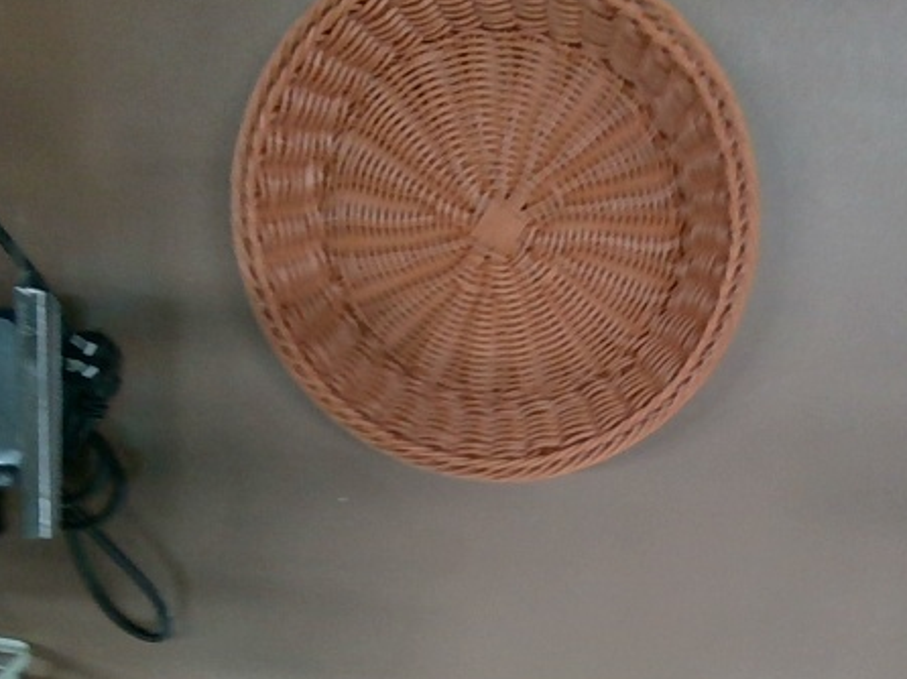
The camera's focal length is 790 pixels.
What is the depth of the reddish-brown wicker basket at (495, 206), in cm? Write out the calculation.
Physical span ≈ 29.0 cm
Opposite edges: (234, 216), (757, 216)
Apparent span = 757 - 234 = 523 px
Distance = focal length * physical span / apparent span = 790 * 29.0 / 523 = 43.8 cm
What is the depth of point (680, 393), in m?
0.466
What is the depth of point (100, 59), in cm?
46.2
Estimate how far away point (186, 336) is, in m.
0.516
